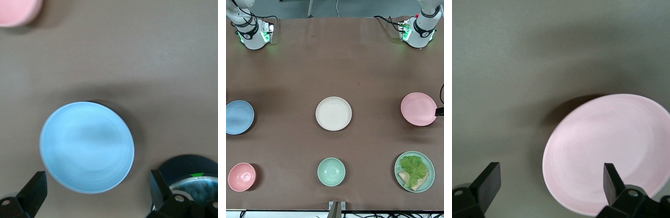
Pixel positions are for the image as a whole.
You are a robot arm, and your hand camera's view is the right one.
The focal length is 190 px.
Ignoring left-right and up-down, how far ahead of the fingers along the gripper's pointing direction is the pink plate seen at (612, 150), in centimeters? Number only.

12.1

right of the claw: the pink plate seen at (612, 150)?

Yes

